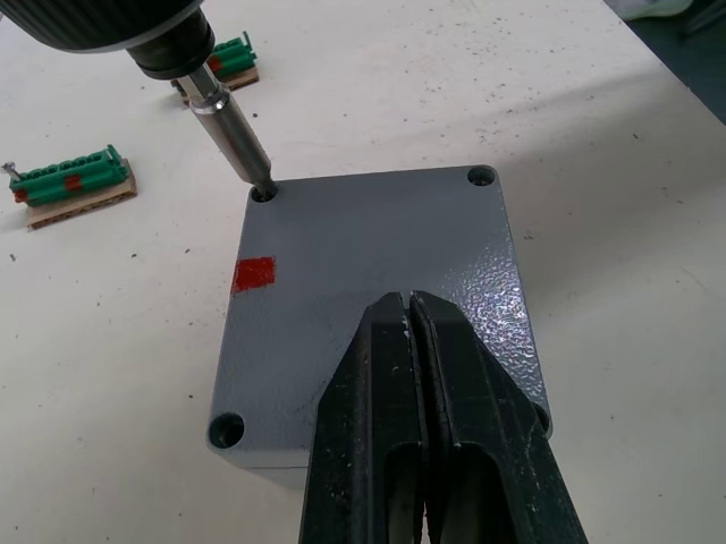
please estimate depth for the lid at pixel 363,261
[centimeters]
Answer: 11.4 centimeters.
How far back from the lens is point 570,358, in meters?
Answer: 0.155 meters.
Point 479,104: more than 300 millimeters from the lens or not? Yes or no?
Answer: No.
